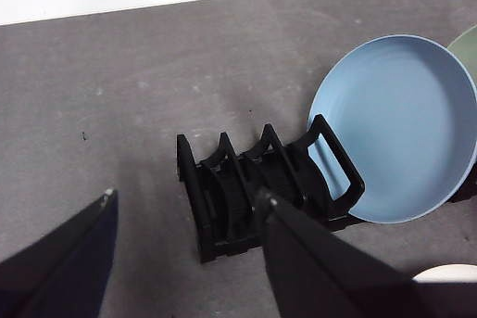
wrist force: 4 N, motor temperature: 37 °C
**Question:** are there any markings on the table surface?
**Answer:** yes, it has a few small dark specks on it.

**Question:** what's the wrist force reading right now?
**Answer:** 4 N

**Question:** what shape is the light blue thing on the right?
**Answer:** it's round with a raised rim.

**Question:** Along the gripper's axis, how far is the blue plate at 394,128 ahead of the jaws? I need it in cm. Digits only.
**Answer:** 32.1

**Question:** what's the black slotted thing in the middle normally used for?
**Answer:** holding dishes upright

